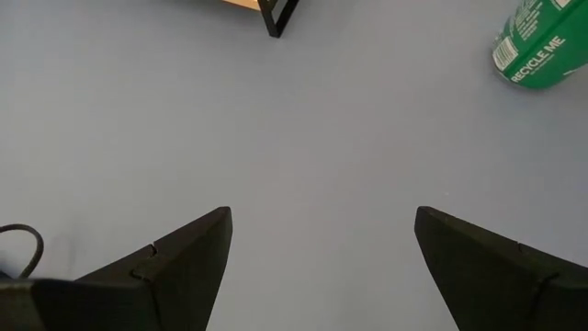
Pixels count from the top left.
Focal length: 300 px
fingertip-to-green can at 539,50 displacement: 0.16m to the right; 0.06m up; 0.13m forward
